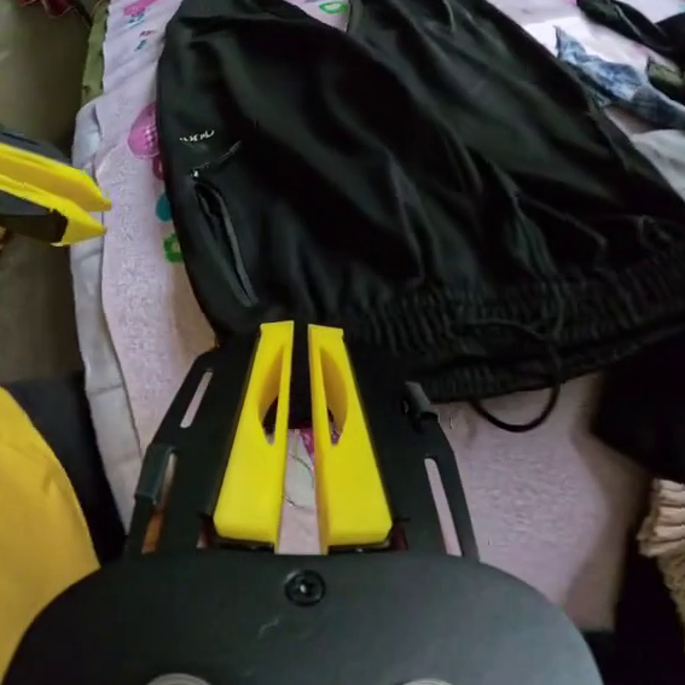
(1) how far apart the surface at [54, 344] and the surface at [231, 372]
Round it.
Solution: 159 centimetres
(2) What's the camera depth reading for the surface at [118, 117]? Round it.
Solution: 32 centimetres
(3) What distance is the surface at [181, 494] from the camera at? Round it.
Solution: 6 centimetres
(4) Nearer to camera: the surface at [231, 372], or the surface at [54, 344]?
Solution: the surface at [231, 372]
